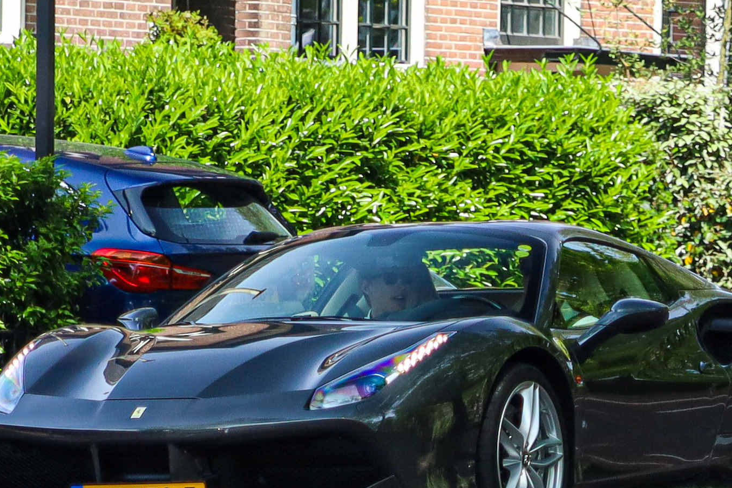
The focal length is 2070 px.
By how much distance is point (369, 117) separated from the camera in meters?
15.4

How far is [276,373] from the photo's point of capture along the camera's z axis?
25.8ft

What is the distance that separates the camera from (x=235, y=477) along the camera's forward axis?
307 inches

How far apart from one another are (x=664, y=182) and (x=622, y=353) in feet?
30.6

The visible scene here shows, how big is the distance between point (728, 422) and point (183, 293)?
3.70 metres

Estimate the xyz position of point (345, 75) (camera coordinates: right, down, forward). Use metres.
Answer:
(-0.15, -1.27, 15.61)

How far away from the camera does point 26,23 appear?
2199 cm

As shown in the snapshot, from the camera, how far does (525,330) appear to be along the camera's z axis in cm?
836

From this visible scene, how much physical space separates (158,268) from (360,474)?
14.7 ft

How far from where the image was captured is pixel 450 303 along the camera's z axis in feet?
28.2

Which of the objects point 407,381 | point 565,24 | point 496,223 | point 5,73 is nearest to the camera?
point 407,381

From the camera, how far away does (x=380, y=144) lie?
15487 millimetres

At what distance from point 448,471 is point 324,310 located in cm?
115

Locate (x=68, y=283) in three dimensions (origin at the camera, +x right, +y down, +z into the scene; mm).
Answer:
(-1722, 230, 12047)

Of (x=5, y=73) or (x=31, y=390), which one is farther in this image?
(x=5, y=73)

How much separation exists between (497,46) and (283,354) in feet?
56.8

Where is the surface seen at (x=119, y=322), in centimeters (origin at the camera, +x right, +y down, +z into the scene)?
(-109, 34, 915)

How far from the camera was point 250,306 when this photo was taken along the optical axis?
8974 millimetres

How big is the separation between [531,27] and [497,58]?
840 mm

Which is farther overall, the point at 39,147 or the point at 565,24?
the point at 565,24

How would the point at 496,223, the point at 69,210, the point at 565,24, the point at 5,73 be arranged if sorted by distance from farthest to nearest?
the point at 565,24 → the point at 5,73 → the point at 69,210 → the point at 496,223

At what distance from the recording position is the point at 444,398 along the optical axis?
25.8 feet

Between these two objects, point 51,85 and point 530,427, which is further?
point 51,85
